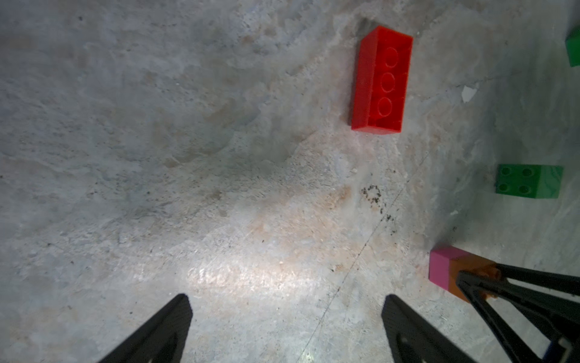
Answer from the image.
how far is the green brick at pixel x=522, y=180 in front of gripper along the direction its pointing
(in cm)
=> about 12.7 centimeters
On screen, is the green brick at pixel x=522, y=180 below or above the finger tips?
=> above
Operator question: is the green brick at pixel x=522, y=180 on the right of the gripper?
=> yes
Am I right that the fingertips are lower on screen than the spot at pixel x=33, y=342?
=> no
